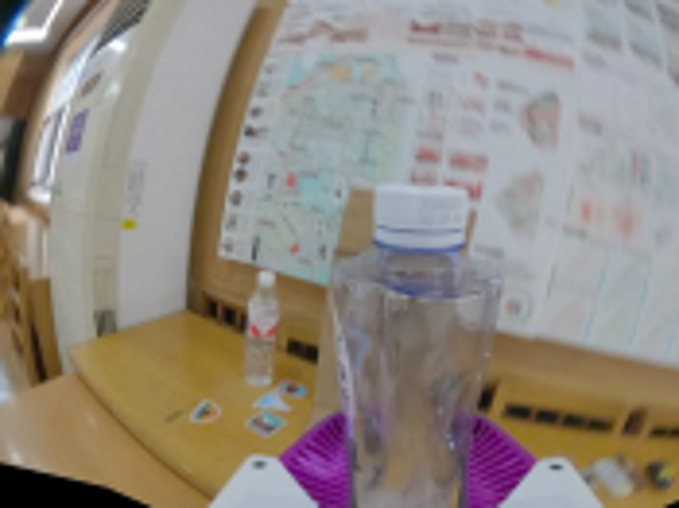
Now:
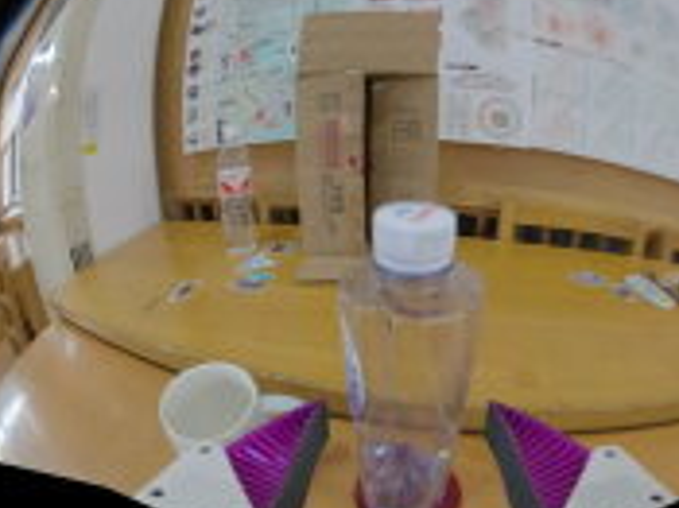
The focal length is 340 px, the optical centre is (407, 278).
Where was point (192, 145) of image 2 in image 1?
[226, 251]
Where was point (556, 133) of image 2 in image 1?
[563, 324]
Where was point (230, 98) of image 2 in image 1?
[270, 221]
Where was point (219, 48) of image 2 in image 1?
[267, 162]
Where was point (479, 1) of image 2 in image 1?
[518, 181]
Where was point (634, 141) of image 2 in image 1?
[636, 331]
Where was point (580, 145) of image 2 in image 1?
[582, 336]
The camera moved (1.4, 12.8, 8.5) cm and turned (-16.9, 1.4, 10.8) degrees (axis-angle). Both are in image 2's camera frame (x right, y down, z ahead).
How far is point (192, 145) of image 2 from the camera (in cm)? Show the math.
Same point in image 1: (226, 251)
Lens distortion: too large to triangulate
Depth ≈ 70.3 cm
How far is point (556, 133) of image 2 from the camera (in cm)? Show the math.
Same point in image 1: (563, 324)
Lens distortion: too large to triangulate
Depth ≈ 59.8 cm
